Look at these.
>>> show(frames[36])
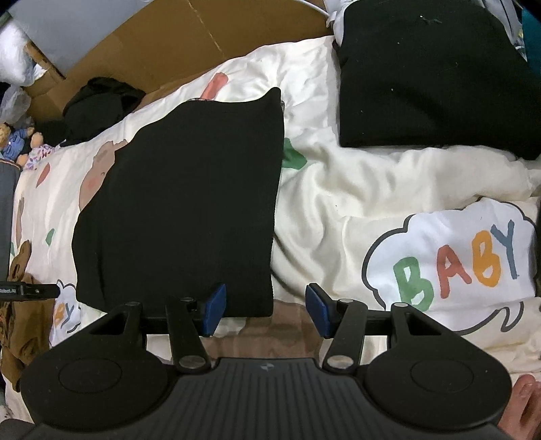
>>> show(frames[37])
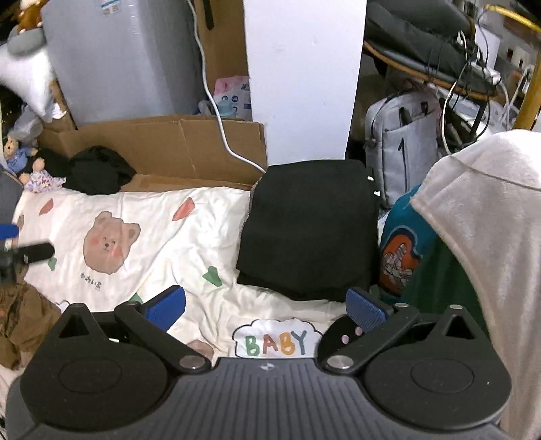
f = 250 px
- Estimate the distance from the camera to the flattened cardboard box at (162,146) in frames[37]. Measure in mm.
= 666
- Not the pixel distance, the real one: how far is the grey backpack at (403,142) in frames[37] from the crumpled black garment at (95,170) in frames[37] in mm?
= 937
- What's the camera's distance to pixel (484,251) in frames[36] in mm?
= 146
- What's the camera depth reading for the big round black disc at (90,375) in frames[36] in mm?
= 42
